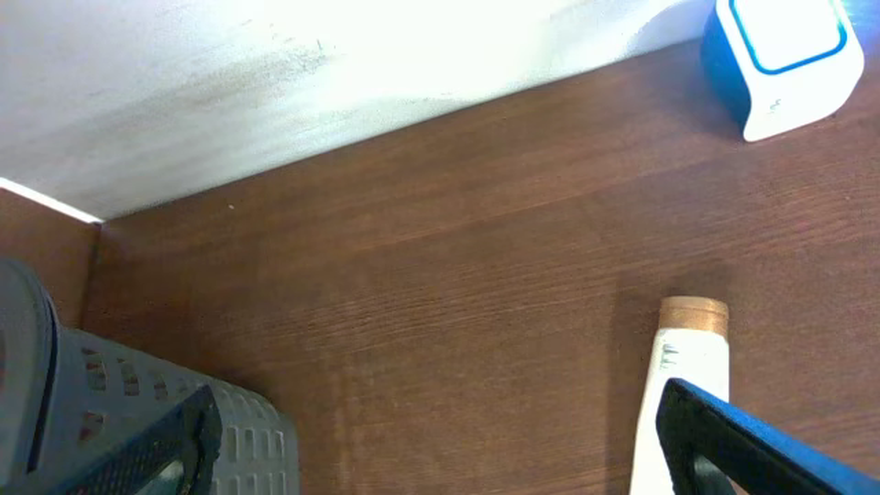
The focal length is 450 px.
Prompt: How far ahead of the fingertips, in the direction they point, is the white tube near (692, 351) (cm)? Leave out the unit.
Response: 19.4

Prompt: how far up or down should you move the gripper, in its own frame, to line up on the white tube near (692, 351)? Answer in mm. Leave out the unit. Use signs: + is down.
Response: 142

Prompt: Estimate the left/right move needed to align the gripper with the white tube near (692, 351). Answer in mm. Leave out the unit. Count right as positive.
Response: 188

